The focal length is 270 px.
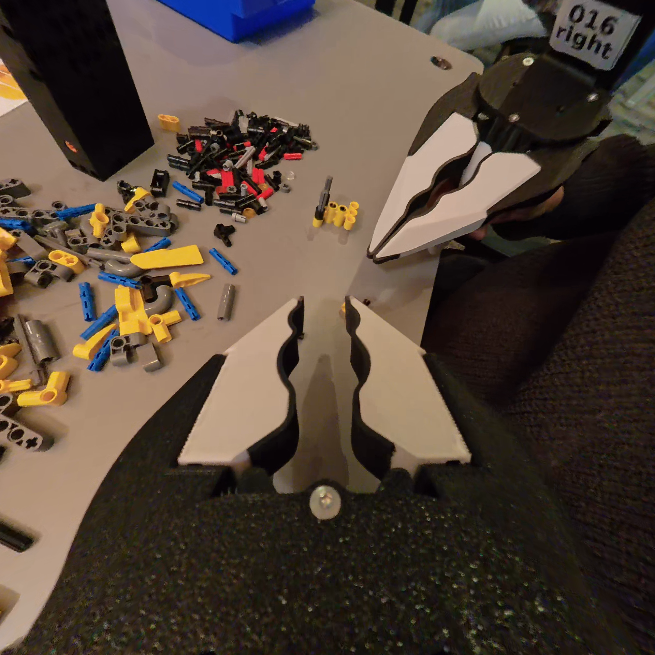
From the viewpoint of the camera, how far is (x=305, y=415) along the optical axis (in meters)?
0.159

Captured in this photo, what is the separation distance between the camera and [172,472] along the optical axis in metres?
0.060

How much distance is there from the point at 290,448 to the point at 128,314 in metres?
0.141

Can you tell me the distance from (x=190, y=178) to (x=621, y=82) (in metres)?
2.108

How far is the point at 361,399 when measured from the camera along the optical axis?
78 mm

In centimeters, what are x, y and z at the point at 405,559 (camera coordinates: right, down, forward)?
(1.3, 3.8, 4.5)

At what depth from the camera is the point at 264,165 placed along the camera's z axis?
0.761 ft

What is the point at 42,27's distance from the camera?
133 mm

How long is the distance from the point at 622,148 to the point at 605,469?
0.877 ft

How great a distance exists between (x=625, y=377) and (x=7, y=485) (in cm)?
28.0

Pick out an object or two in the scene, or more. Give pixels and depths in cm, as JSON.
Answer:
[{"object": "black box", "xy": [71, 78], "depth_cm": 15.2}]

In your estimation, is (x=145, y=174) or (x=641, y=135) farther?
(x=641, y=135)

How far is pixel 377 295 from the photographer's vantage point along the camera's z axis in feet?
0.674

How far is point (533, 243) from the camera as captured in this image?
0.366 meters

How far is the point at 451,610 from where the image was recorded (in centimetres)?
4.0

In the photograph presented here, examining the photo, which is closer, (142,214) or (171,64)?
(142,214)

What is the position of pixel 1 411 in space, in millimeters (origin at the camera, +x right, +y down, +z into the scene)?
(-148, 38, 124)

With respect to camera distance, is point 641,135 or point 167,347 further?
point 641,135
